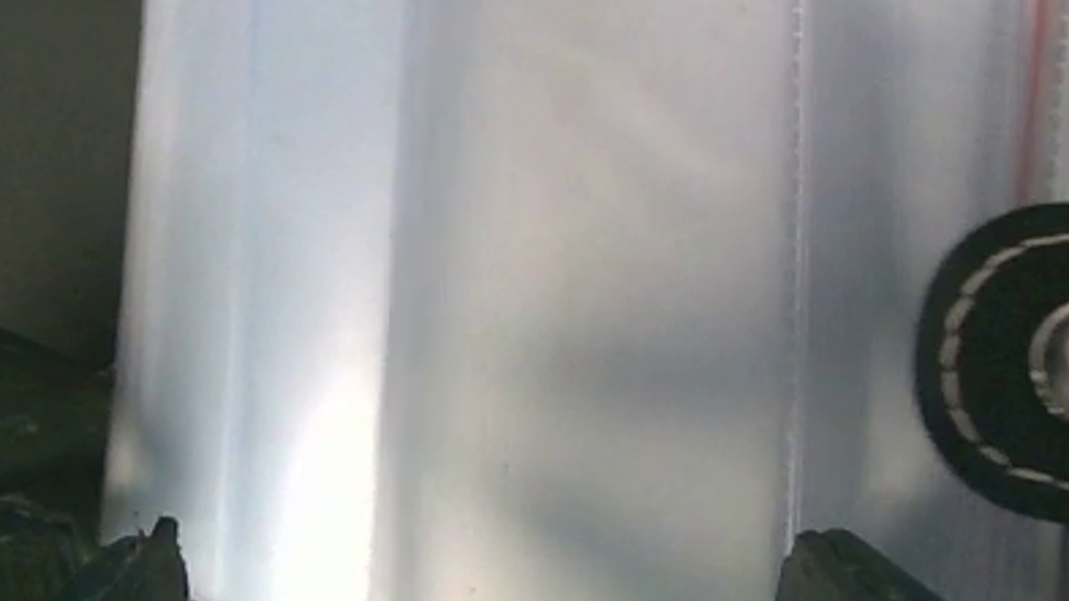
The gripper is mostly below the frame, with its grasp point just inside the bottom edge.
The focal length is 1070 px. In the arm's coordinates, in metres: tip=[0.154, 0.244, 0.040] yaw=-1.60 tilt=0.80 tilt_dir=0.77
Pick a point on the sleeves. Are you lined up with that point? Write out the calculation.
Sleeves: pixel (480, 550)
Going straight down, the gripper lands at: (593, 551)
Offset right in the image: about -0.015 m
Offset up in the image: about -0.002 m
Image right, in the arm's axes = (cos(yaw), sin(yaw)) = (cos(-1.60), sin(-1.60)) = (-0.029, -1.000)
Image up, in the arm's axes = (-sin(yaw), cos(yaw)) = (1.000, -0.029)
Move = offset right * image right + offset up * image up = -0.015 * (-0.029, -1.000) + (-0.002) * (1.000, -0.029) = (-0.002, 0.015) m
Target = tip + move = (0.154, 0.244) + (-0.002, 0.015) = (0.152, 0.259) m
Length of the move = sqrt((-0.002)^2 + 0.015^2) = 0.015 m
Lined up (within 0.02 m)? 0.015 < 0.02, so yes
